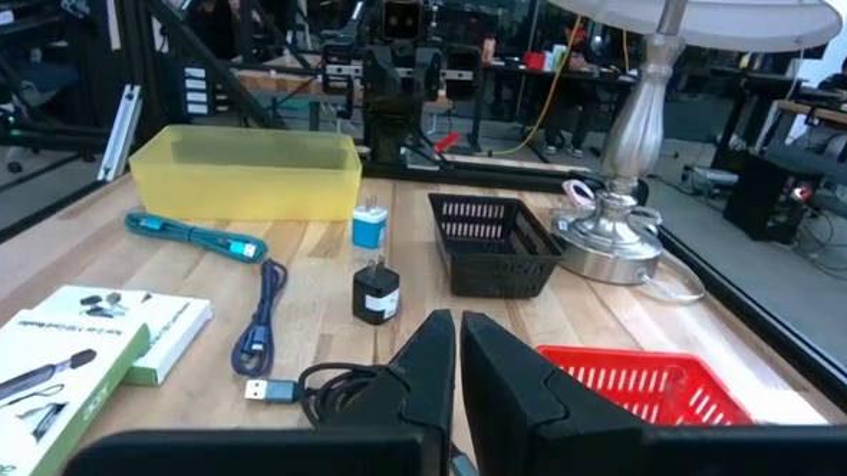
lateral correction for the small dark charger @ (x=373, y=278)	left
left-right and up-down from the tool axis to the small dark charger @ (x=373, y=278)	left 5.0 cm; down 9.8 cm
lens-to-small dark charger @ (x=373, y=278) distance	38.5 cm
